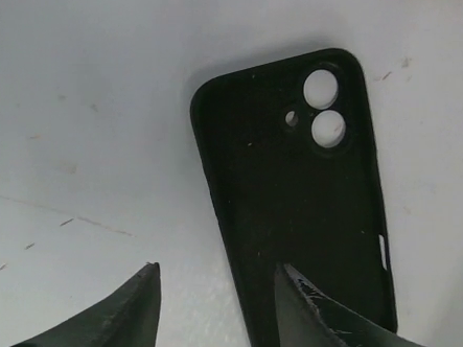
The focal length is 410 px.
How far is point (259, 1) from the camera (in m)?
0.167
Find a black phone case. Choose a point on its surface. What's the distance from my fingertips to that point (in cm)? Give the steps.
Where the fingertips would meet: pixel (213, 273), depth: about 14.9 cm
Black phone case: pixel (298, 203), depth: about 19.0 cm
Forward = object depth - fingertip depth = 19.0 - 14.9 = 4.1 cm
Right of the fingertips: about 3.9 cm
Down from the fingertips: about -2.8 cm
Straight-line distance = sqrt(forward^2 + right^2 + down^2) = sqrt(4.1^2 + 3.9^2 + (-2.8)^2) = 6.3 cm
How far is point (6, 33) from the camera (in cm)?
15.6
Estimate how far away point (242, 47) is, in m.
0.171
